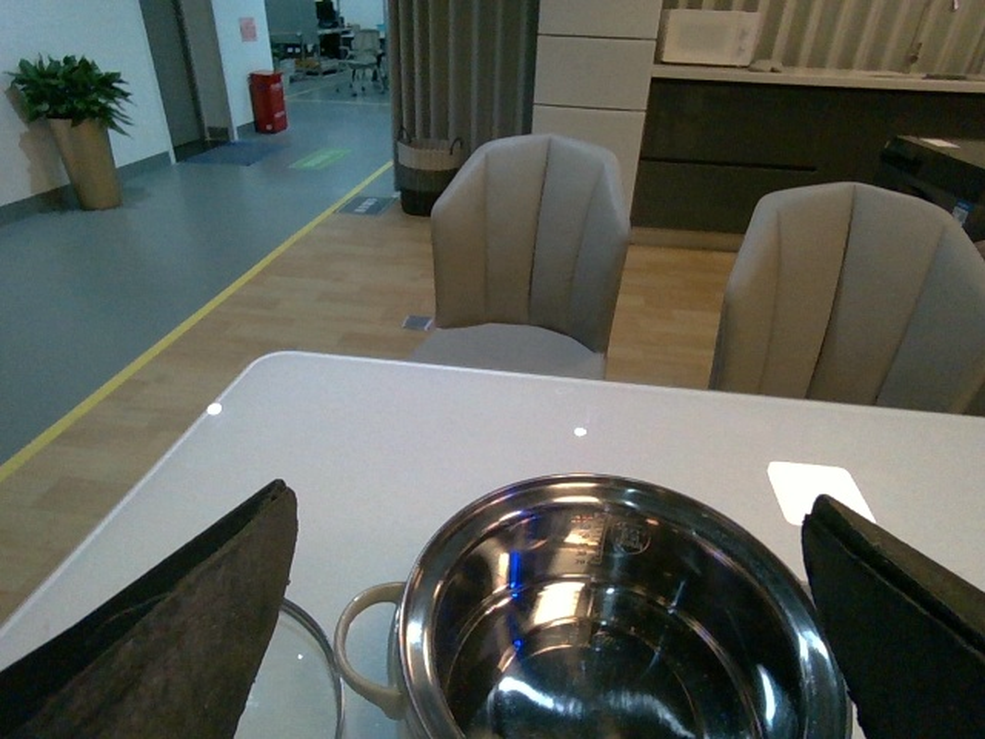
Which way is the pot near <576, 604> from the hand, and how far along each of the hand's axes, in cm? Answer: 5.1 right, 28.7 down, 22.0 forward
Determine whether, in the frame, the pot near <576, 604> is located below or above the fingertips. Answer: below
